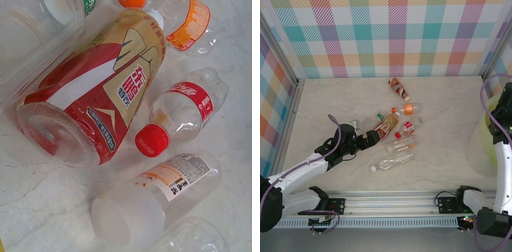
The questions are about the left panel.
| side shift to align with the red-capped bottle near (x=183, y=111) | Right 5.8 cm |
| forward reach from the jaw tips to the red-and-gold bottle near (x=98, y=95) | 9.6 cm |
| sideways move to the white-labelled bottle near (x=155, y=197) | Right 2.4 cm |
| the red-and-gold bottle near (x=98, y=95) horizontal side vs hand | Left |
